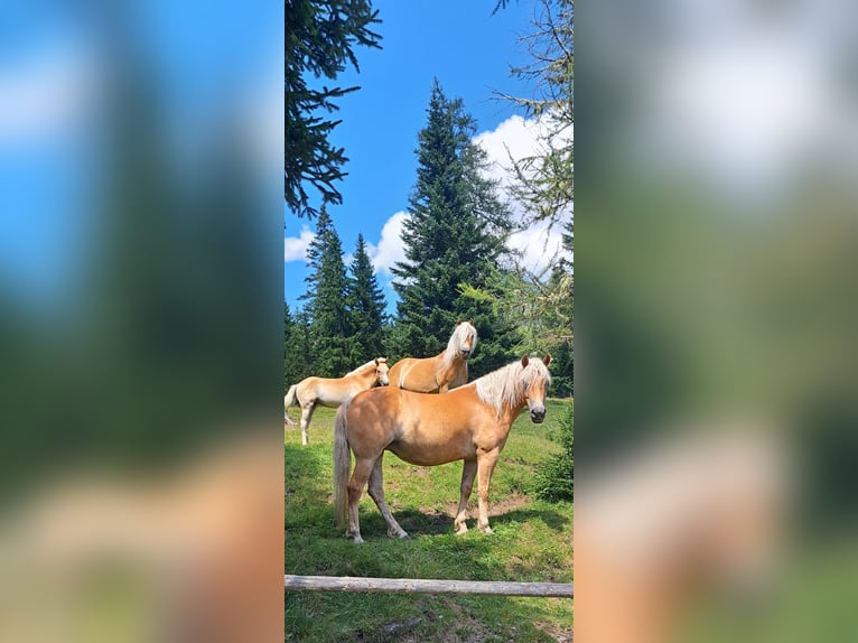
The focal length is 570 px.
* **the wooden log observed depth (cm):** 430
